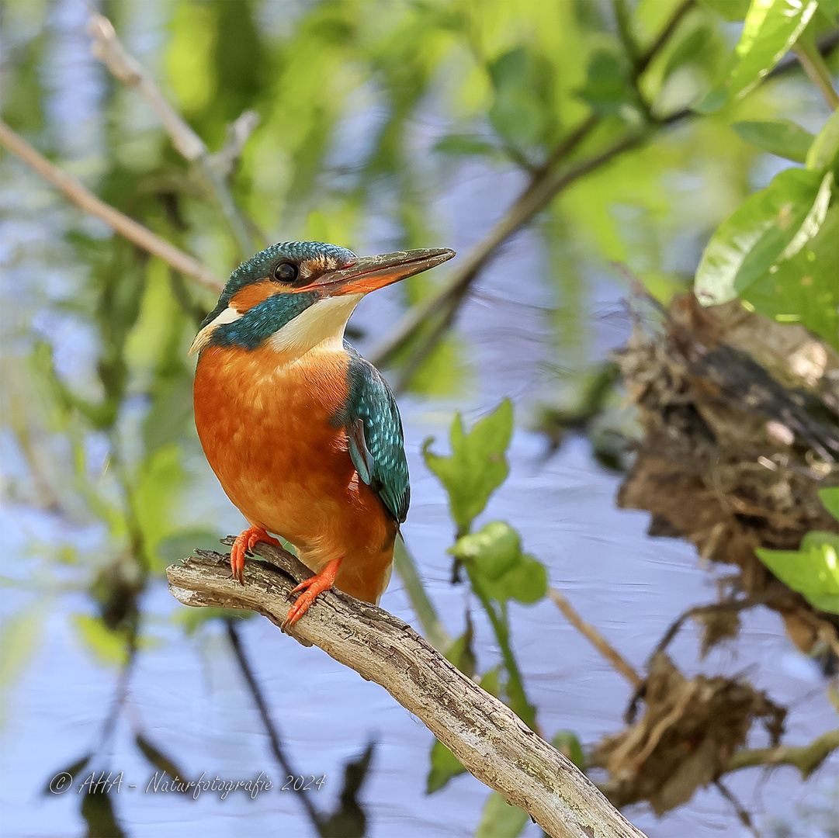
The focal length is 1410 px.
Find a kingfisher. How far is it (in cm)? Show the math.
Location: (307, 413)
Endpoints: (287, 241), (324, 587)
Apparent span = √((324 - 287)² + (587 - 241)²) = 348 px
Physical span ≈ 8.9 cm
Distance = focal length × physical span / apparent span = 1410 × 8.9 / 348 = 36.1 cm
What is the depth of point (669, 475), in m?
0.524
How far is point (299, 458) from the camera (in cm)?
35.5
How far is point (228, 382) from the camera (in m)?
0.361
